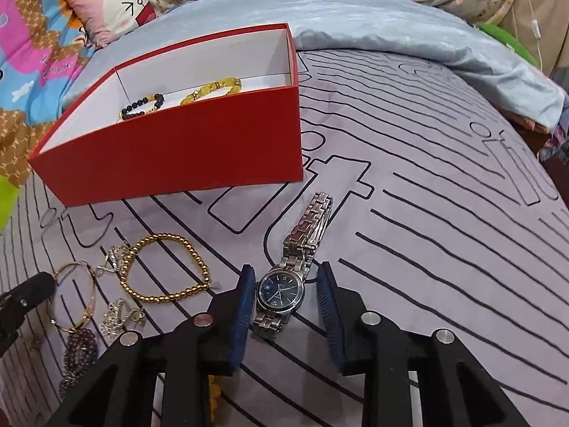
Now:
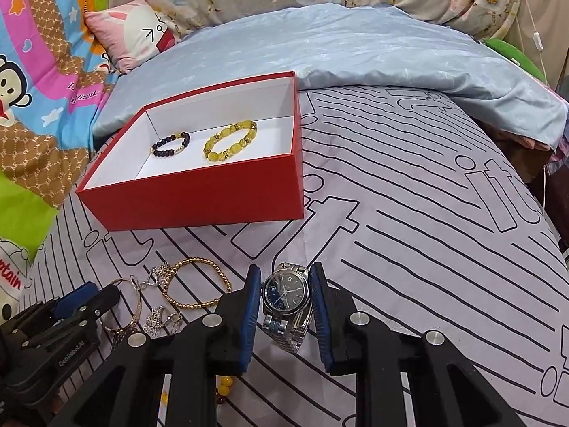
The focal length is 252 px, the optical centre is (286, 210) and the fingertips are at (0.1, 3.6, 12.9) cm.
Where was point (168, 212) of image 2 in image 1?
[132, 178]
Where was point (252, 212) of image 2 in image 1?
[237, 173]
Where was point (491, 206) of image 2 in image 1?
[514, 177]
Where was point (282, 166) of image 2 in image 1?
[280, 103]
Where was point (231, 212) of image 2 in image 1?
[209, 174]
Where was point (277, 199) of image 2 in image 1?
[270, 152]
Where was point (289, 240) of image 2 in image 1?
[286, 208]
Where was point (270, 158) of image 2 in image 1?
[265, 90]
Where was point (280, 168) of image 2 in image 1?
[278, 104]
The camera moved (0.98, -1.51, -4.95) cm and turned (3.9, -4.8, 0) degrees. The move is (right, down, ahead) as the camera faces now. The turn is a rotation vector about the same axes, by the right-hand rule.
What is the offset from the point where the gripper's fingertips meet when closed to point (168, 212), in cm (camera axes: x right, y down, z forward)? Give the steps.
Same point in image 1: (132, 178)
Lens distortion: too large to triangulate
Estimated depth: about 20.9 cm
Right of the camera: about -10.6 cm
Down from the camera: about 0.1 cm
From the fingertips = (right, down, depth) - fingertips = (-10.6, 0.1, 20.9) - (0.1, 3.6, 12.9) = (-10.7, -3.5, 8.0) cm
Is that point where the fingertips would close? no
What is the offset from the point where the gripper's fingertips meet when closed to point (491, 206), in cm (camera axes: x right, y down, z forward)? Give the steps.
Same point in image 1: (514, 177)
Lens distortion: too large to triangulate
Estimated depth: about 18.2 cm
Right of the camera: about 19.7 cm
Down from the camera: about -0.4 cm
From the fingertips = (right, down, depth) - fingertips = (19.7, -0.4, 18.2) - (0.1, 3.6, 12.9) = (19.6, -4.0, 5.3) cm
Is that point where the fingertips would close? no
